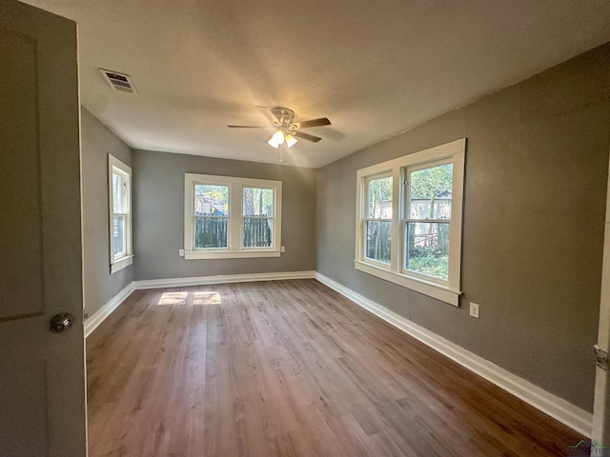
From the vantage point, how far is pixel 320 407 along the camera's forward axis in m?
1.74

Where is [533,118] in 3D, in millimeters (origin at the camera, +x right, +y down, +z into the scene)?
(1676, -808, 1841)

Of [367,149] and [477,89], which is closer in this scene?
[477,89]

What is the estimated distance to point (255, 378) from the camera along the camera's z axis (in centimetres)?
203

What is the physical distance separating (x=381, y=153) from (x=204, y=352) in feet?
10.4

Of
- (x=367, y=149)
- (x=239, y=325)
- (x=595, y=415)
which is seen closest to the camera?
(x=595, y=415)

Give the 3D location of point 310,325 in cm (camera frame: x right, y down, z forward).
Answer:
(6, 118, 305)

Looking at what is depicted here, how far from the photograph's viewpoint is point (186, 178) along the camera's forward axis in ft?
14.9

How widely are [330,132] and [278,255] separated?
9.47 ft

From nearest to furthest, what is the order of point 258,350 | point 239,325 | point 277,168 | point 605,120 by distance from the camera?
1. point 605,120
2. point 258,350
3. point 239,325
4. point 277,168

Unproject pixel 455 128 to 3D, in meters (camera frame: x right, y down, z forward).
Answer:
(1.45, -0.97, 2.42)

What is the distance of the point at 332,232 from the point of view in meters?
4.80

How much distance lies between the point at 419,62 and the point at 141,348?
3407 millimetres

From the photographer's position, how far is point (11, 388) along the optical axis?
87 cm

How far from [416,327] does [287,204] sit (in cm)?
339

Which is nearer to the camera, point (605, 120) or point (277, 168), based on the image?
point (605, 120)

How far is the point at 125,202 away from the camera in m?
4.05

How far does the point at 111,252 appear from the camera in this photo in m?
3.39

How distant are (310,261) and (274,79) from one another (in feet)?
13.2

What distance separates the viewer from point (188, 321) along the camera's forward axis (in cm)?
310

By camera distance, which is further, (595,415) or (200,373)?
(200,373)

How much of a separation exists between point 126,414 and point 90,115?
298 cm

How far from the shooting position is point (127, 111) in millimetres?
2709
